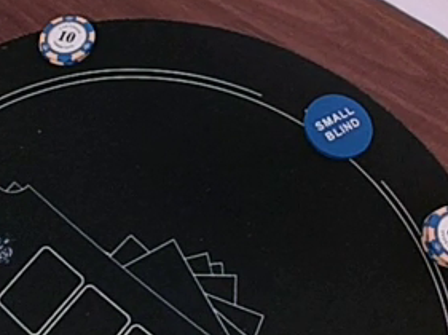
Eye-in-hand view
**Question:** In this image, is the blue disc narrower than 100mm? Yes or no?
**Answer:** Yes

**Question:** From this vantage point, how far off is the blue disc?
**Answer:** Roughly 365mm from the viewpoint.

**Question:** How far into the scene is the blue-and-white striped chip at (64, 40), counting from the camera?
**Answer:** I'd say 360mm.

